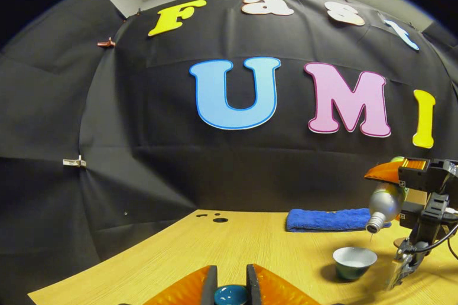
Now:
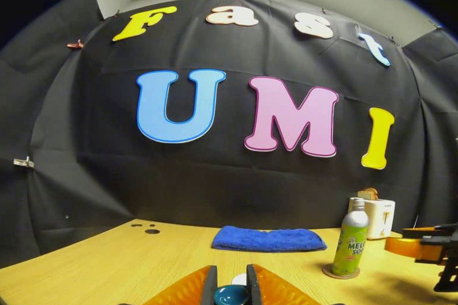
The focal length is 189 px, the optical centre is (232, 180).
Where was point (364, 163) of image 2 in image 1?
[415, 142]
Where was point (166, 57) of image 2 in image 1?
[216, 47]
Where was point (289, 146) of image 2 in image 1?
[350, 128]
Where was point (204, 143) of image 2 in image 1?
[269, 129]
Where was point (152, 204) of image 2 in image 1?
[218, 193]
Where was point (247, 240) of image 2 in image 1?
[320, 221]
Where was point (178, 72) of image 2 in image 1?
[232, 61]
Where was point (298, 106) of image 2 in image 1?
[352, 89]
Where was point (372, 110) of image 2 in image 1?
[416, 92]
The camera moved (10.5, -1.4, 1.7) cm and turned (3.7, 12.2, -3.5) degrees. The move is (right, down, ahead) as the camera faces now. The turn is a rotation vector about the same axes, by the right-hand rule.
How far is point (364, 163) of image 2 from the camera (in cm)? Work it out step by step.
In image 1: (415, 142)
Lens distortion: too large to triangulate
Depth by eye ≈ 67.0 cm
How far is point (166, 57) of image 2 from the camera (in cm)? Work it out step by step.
In image 1: (216, 47)
Lens distortion: too large to triangulate
Depth by eye ≈ 57.6 cm
